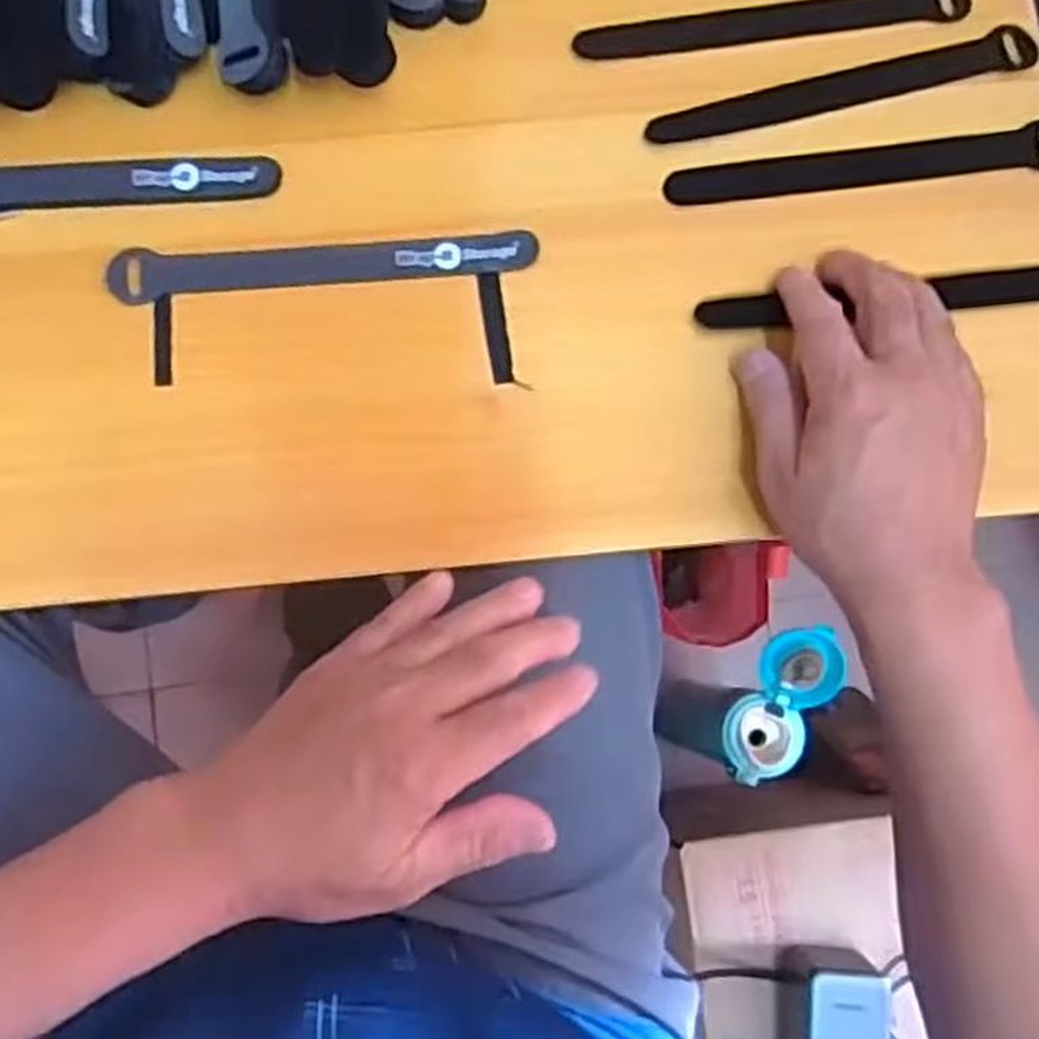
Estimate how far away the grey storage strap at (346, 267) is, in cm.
44.8
